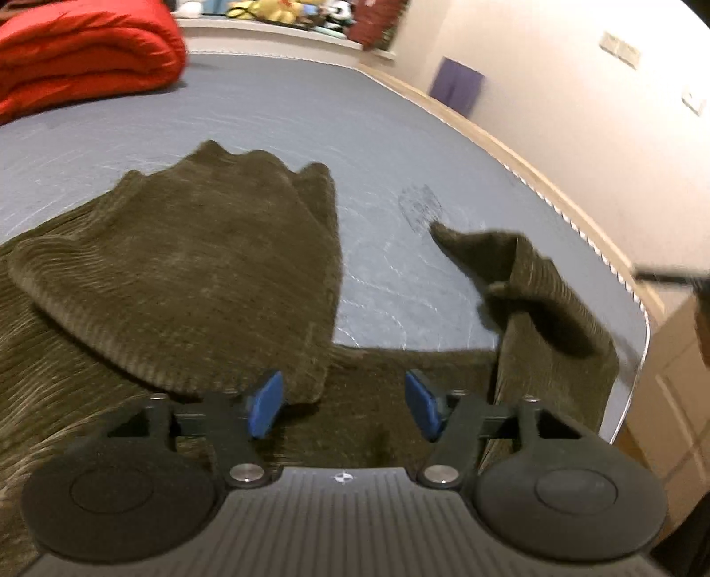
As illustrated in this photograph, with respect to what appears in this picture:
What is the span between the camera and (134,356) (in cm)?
15.0

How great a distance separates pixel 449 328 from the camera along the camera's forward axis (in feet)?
1.067

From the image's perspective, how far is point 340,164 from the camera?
0.496 m

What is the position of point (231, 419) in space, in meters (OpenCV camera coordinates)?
(-0.034, 0.034, 0.085)

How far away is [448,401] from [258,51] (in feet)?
4.600

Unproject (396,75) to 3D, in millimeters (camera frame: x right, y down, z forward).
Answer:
(214, -1088, 1328)

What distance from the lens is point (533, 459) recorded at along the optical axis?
61mm

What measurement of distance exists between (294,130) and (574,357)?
0.576m

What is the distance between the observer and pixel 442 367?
10.74 inches

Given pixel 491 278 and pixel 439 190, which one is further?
pixel 439 190

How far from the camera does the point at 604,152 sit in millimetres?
838

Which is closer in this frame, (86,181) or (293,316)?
(293,316)

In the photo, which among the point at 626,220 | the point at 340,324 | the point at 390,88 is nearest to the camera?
the point at 340,324

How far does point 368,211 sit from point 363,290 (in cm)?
14.8

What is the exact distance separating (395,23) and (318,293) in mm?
1515

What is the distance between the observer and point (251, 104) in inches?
23.36

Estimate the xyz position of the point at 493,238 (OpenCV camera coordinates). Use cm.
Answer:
(16.5, -7.3, 35.9)

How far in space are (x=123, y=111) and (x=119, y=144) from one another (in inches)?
6.67

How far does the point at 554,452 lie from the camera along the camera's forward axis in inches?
2.44

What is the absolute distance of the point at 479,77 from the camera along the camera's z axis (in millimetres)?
1103

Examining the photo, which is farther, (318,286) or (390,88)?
(390,88)

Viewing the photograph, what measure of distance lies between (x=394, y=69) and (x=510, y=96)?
576 mm

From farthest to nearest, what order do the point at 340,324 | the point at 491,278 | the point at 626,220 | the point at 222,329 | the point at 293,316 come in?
the point at 626,220
the point at 491,278
the point at 340,324
the point at 293,316
the point at 222,329
